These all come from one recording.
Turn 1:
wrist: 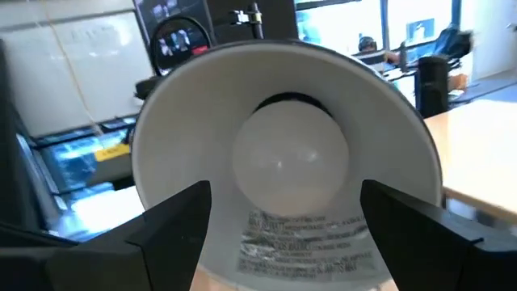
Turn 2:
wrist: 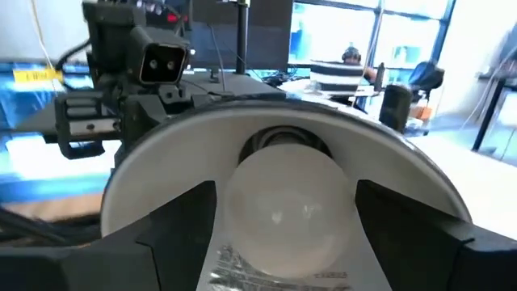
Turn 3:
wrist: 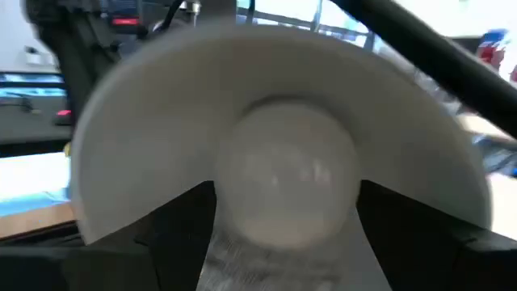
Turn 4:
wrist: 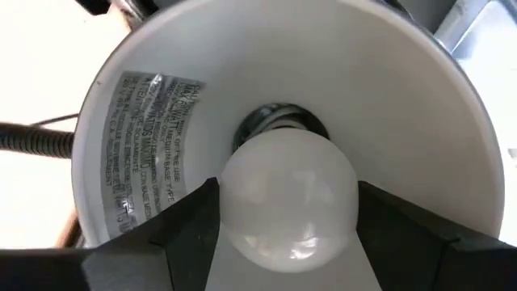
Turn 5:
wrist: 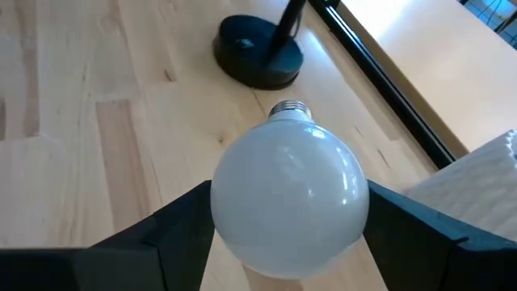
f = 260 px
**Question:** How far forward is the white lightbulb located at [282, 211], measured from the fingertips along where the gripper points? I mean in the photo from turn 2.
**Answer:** 0.6 centimeters

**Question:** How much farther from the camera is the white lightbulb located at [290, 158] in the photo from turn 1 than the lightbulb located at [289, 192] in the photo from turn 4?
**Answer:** 6.4 centimeters

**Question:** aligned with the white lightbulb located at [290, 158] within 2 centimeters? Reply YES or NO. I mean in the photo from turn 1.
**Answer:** YES

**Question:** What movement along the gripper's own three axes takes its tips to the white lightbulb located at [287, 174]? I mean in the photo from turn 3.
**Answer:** 0.1 centimeters to the left, 0.9 centimeters up and 0.2 centimeters back

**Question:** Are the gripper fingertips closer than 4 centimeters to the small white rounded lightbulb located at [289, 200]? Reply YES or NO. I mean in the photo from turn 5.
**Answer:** YES

